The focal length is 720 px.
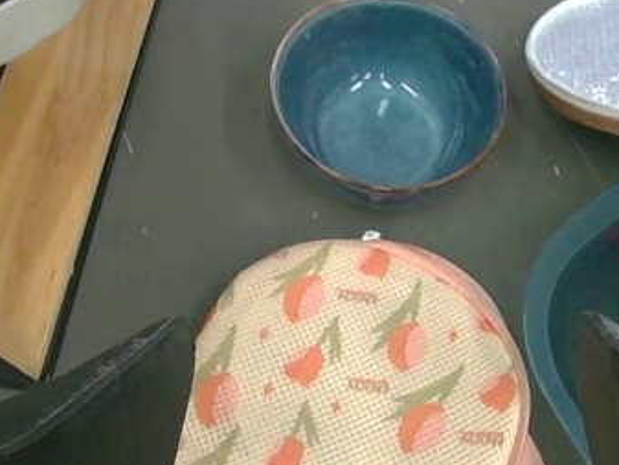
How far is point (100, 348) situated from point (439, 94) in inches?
10.39

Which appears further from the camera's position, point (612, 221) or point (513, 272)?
point (513, 272)

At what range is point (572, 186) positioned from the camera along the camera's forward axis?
0.472m

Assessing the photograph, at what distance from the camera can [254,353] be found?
39.0 cm

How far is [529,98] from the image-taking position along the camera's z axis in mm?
501

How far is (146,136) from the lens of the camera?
0.479 metres

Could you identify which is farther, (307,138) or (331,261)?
(307,138)

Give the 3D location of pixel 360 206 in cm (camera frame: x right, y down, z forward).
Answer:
(3.4, -1.6, 46.1)

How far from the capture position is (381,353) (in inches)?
15.23

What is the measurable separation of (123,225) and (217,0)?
0.609 feet

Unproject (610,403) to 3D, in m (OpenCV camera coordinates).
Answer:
(0.052, 0.030, 0.119)

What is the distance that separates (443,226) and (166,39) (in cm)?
23.4

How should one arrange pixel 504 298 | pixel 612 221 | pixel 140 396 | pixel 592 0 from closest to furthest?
pixel 140 396 < pixel 612 221 < pixel 504 298 < pixel 592 0

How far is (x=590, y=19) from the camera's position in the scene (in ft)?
1.530

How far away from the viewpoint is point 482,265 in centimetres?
44.8

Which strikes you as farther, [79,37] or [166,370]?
[79,37]

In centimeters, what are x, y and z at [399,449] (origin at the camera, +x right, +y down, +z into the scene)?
(4.6, 10.9, 35.6)

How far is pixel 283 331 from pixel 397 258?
0.259ft

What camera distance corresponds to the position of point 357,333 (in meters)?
0.394

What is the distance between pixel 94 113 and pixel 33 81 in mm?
45

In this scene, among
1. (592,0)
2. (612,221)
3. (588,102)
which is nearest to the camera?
(612,221)

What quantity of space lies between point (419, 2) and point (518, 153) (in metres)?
0.121

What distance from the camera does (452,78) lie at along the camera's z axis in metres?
0.460
